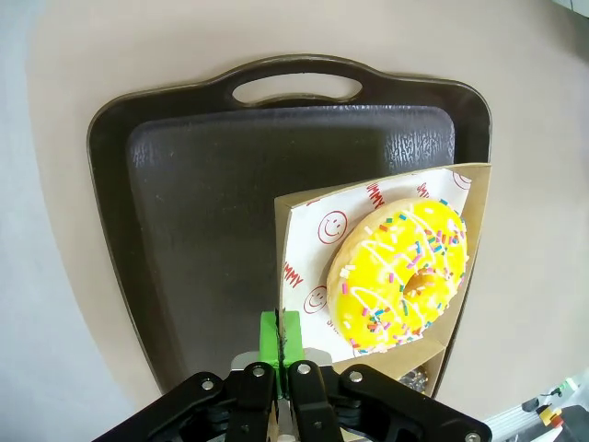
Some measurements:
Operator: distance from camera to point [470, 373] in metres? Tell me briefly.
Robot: Around 0.360 m.
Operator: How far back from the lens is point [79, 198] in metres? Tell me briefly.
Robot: Looks like 0.227 m.
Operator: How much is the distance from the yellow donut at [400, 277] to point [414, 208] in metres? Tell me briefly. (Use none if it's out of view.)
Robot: About 0.033 m apart.
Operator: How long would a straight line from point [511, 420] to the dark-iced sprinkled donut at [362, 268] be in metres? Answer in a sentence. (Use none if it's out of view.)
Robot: none
